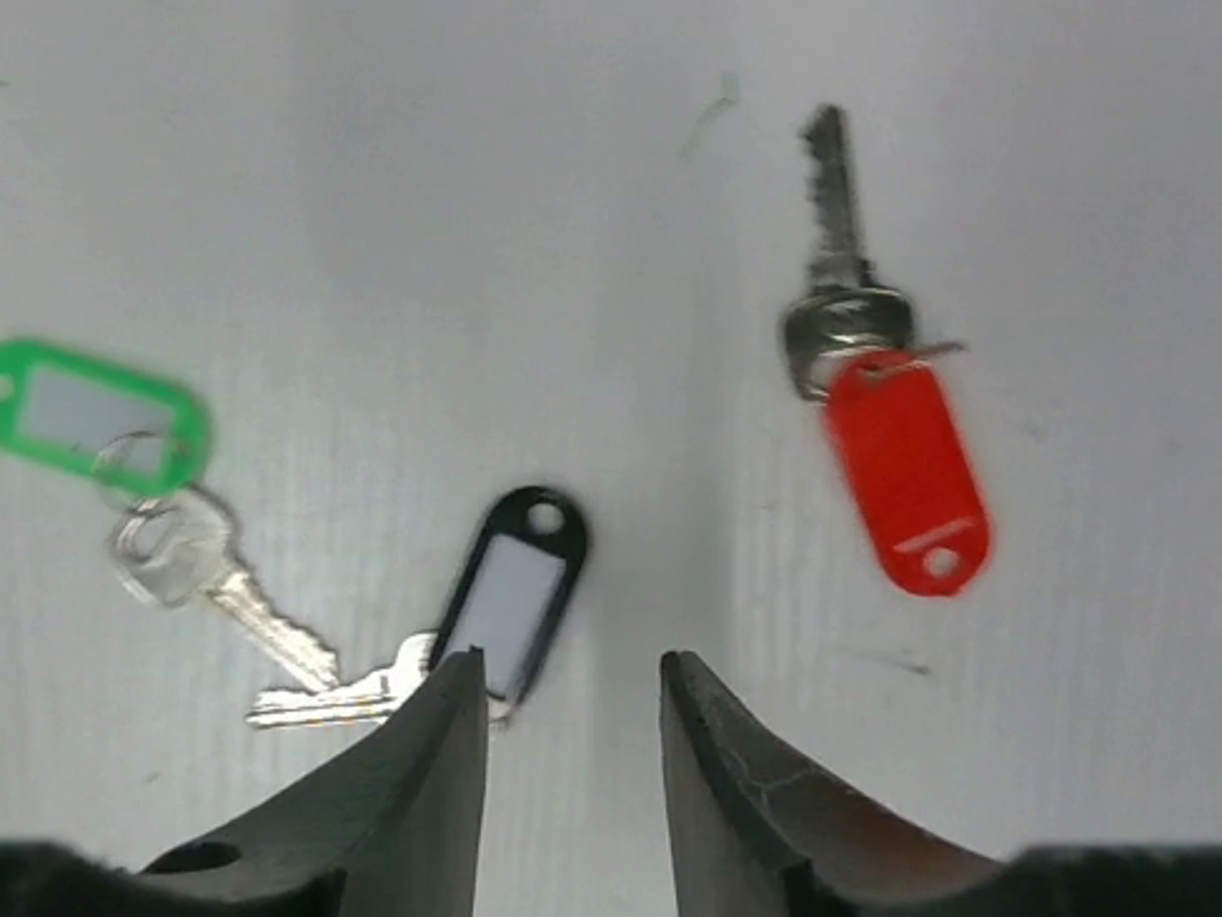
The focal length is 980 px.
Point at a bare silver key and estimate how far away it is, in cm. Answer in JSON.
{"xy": [171, 544], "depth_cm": 19.4}
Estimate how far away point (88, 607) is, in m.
0.20
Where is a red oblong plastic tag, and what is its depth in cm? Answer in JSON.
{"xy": [890, 419], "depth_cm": 18.1}
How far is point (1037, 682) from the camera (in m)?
0.19
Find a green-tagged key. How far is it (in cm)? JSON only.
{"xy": [48, 404], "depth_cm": 19.0}
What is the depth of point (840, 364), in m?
0.18
